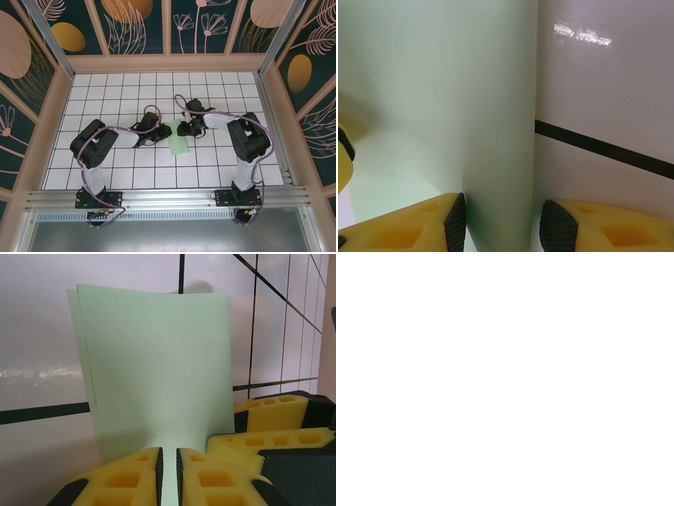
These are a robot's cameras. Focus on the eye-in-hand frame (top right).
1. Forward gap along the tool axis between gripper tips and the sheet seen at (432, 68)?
Around 14 mm
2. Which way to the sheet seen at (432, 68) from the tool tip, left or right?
Left
